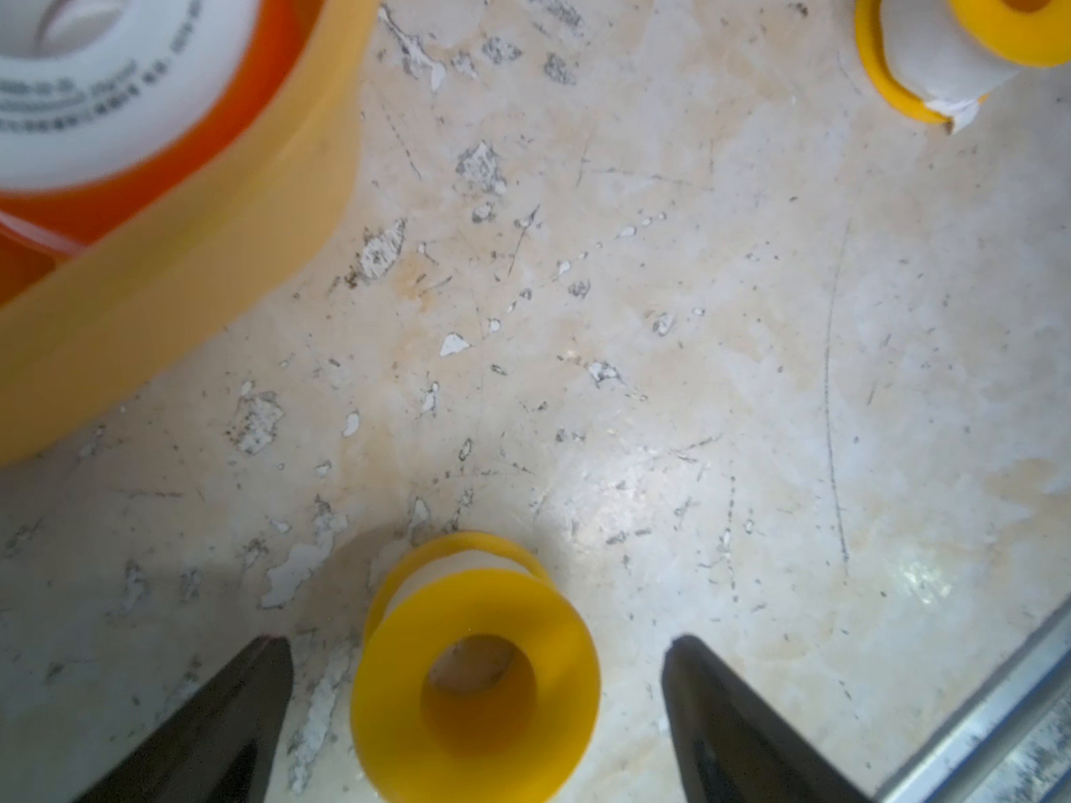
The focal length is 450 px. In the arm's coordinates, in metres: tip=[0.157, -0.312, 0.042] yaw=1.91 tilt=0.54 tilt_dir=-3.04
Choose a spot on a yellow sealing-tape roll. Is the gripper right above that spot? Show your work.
Yellow sealing-tape roll: at (449, 743)
Going straight down, the gripper lands at: (484, 647)
Gap right in the image ~ -0.007 m
Gap up in the image ~ -0.022 m
Image right, in the arm's axes = (cos(yaw), sin(yaw)) = (cos(1.91), sin(1.91)) = (-0.333, 0.943)
Image up, in the arm's axes = (-sin(yaw), cos(yaw)) = (-0.943, -0.333)
Move = gap right * image right + gap up * image up = -0.007 * (-0.333, 0.943) + (-0.022) * (-0.943, -0.333) = (0.023, 0.001) m
Target = tip + move = (0.157, -0.312) + (0.023, 0.001) = (0.180, -0.311) m
Distance to move = sqrt(0.023**2 + 0.001**2) = 0.023 m
Lined up (within 0.02 m)? 0.023 >= 0.02, so no
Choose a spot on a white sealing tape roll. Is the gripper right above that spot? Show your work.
White sealing tape roll: at (3, 115)
Going straight down, the gripper lands at: (484, 647)
Gap right in the image ~ -0.074 m
Gap up in the image ~ 0.088 m
Image right, in the arm's axes = (cos(yaw), sin(yaw)) = (cos(1.91), sin(1.91)) = (-0.333, 0.943)
Image up, in the arm's axes = (-sin(yaw), cos(yaw)) = (-0.943, -0.333)
Move = gap right * image right + gap up * image up = -0.074 * (-0.333, 0.943) + 0.088 * (-0.943, -0.333) = (-0.058, -0.099) m
Target = tip + move = (0.157, -0.312) + (-0.058, -0.099) = (0.099, -0.411) m
Distance to move = sqrt((-0.058)**2 + (-0.099)**2) = 0.115 m
Lined up (within 0.02 m)? 0.115 >= 0.02, so no
